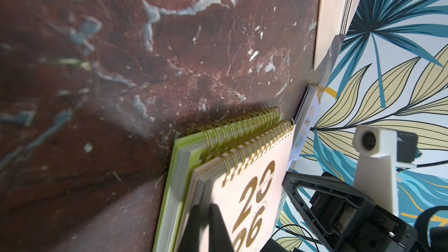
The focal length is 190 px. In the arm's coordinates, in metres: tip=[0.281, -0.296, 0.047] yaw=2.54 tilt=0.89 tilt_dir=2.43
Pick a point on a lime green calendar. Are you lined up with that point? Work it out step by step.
Lime green calendar: pixel (168, 215)
Going straight down, the gripper lands at: (204, 212)
Gap right in the picture ~ -0.009 m
Gap up in the picture ~ -0.010 m
Picture right, in the arm's axes = (cos(yaw), sin(yaw)) = (cos(2.54), sin(2.54)) = (-0.824, 0.566)
Picture up, in the arm's axes = (-sin(yaw), cos(yaw)) = (-0.566, -0.824)
Move = gap right * picture right + gap up * picture up = -0.009 * (-0.824, 0.566) + (-0.010) * (-0.566, -0.824) = (0.013, 0.003) m
Target = tip + move = (0.281, -0.296) + (0.013, 0.003) = (0.294, -0.293) m
Length of the move = sqrt(0.013**2 + 0.003**2) = 0.013 m
Lined up (within 0.02 m)? 0.013 < 0.02, so yes
